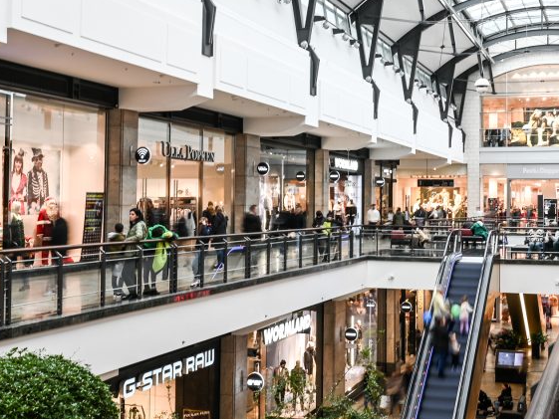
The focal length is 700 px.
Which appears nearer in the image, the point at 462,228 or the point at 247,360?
the point at 247,360

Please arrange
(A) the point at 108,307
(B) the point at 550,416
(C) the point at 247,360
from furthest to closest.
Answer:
(C) the point at 247,360 → (A) the point at 108,307 → (B) the point at 550,416

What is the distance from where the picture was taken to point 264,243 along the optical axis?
14244mm

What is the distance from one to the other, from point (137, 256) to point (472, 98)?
34654 mm

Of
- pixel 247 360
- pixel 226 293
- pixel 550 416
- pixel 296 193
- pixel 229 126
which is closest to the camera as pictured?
pixel 550 416

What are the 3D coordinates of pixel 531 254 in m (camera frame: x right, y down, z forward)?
(7.34, 1.31, 19.66)

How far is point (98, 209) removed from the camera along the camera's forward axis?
50.3 ft

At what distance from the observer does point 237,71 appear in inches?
635

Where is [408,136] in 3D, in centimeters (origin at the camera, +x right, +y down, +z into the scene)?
(560, -316, 2970)

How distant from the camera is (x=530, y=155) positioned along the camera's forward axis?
39.9m

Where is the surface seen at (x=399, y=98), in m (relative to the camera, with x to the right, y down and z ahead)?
(5.23, -4.87, 29.79)

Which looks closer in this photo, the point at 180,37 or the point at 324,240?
the point at 180,37

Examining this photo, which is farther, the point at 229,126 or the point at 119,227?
the point at 229,126

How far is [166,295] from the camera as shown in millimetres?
11158

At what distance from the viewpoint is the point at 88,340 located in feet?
31.6

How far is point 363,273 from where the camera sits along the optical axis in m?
20.1

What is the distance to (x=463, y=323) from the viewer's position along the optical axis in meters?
15.1

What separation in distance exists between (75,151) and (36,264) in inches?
252

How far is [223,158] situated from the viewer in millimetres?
20130

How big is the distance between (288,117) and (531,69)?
1030 inches

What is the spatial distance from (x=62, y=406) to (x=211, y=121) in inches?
591

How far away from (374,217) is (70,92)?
41.2 feet

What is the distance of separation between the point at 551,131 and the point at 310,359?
26732mm
